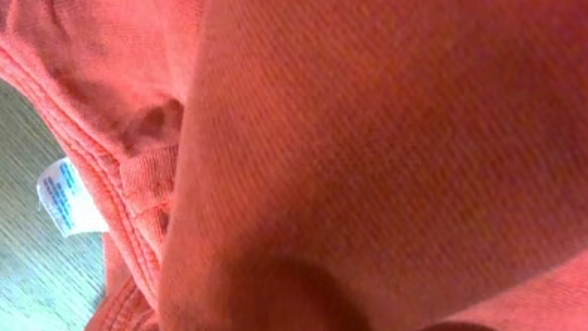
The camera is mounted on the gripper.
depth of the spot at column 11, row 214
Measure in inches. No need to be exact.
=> 7
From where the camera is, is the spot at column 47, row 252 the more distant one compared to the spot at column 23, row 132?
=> yes
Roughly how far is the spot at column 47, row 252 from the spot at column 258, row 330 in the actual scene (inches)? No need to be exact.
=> 5
